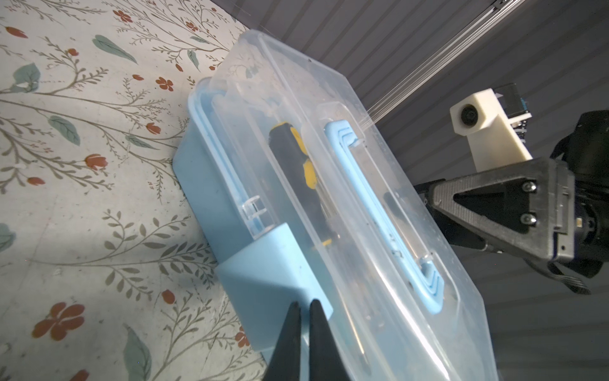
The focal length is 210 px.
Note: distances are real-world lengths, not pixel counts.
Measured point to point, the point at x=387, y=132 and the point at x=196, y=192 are 73.3 centimeters apart.
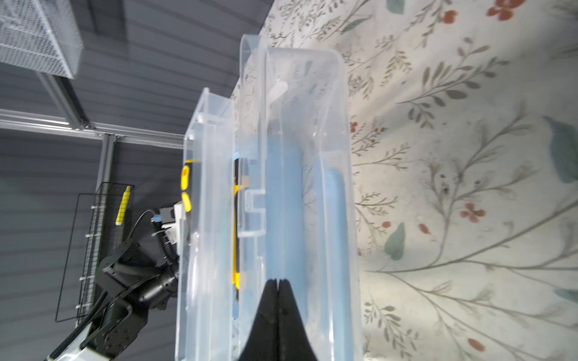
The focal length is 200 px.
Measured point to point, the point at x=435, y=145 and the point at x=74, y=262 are 97.2 centimeters apart.
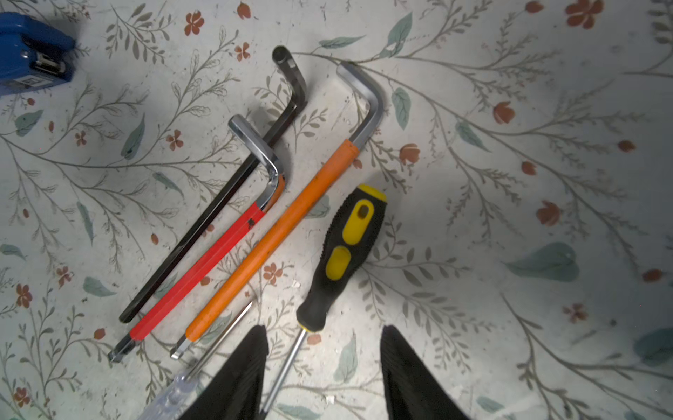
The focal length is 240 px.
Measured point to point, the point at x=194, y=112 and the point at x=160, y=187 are 5.7 centimeters apart.
